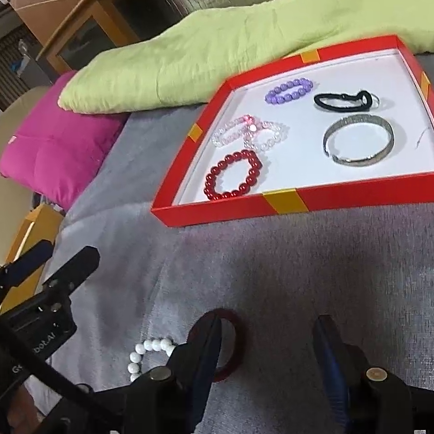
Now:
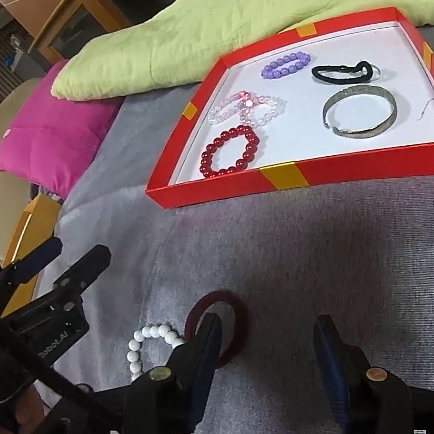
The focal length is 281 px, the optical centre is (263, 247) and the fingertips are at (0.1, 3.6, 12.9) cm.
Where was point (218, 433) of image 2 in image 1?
out of view
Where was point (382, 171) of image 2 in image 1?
[378, 199]
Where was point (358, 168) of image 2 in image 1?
[356, 196]
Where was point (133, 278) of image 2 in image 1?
[135, 292]
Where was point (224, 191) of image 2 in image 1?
[227, 213]
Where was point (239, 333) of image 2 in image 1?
[238, 349]
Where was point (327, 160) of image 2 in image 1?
[327, 188]
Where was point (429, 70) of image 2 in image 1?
[425, 100]
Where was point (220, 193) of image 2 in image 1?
[223, 215]
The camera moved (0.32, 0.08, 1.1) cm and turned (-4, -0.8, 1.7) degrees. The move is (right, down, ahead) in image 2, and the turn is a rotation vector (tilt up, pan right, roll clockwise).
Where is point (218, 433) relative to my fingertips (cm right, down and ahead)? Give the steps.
In image 1: out of view, so can't triangulate
Depth ≈ 14.6 cm
Right of the camera ≈ -2.9 cm
Down from the camera ≈ 11.6 cm
Offset = (right, down, depth) - fingertips = (-2.9, 11.6, 14.6) - (0.1, 3.6, 12.9) = (-3.0, 8.0, 1.7) cm
Between the fingers? no
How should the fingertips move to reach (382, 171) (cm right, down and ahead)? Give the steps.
In image 1: (378, 199)
Lens distortion: too large to triangulate
Depth ≈ 16.3 cm
Right of the camera ≈ 7.6 cm
Down from the camera ≈ -4.8 cm
Offset = (right, down, depth) - fingertips = (7.6, -4.8, 16.3) - (0.1, 3.6, 12.9) = (7.5, -8.4, 3.4) cm
Between the fingers? no
